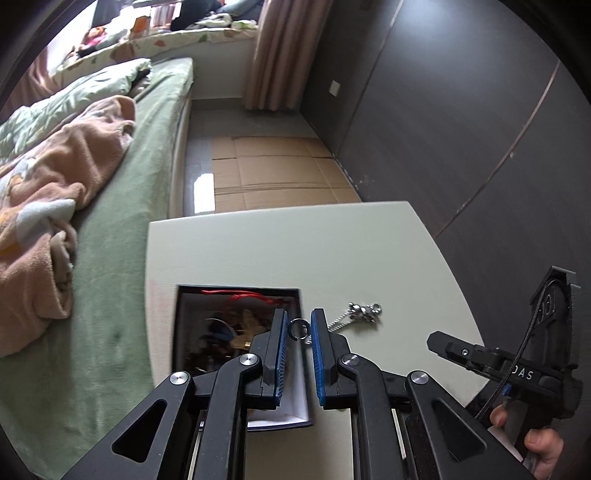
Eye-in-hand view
From the camera's viewpoint, is point (310,196) closer in than the box at pixel (236,332)? Format: JSON
Answer: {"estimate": false}
From the camera's viewpoint, is point (392,208) closer in than point (284,163)? Format: JSON
Answer: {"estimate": true}
From the camera's viewpoint, is point (436,299) closer in than point (300,421)? Format: JSON
Answer: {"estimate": false}
From the camera's viewpoint, is point (432,200) closer in than point (228,146)? Format: JSON
Answer: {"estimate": true}
Find the distance between the box at pixel (236,332) and point (310,196). Report lengths in cm. Format: JSON
Answer: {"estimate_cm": 89.3}
What's the spatial distance between point (432,200) and point (436,299) in cm? Format: JSON
Answer: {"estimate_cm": 54.9}
